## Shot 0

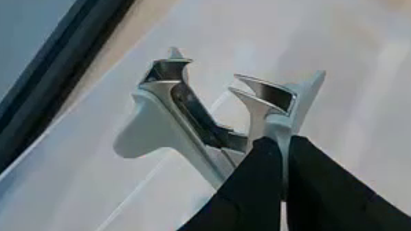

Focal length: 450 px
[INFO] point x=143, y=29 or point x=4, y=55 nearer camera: point x=143, y=29
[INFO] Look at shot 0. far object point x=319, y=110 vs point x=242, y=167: point x=319, y=110
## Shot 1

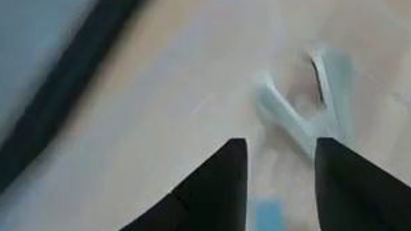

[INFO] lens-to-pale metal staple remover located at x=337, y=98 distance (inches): 8.9
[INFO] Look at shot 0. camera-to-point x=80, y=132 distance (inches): 9.9
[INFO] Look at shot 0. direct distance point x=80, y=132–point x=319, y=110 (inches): 5.1
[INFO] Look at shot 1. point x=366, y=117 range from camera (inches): 8.7
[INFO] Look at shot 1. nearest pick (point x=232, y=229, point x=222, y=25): point x=232, y=229
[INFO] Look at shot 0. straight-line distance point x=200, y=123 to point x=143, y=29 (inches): 5.7
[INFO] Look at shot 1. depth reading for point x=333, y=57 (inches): 9.2
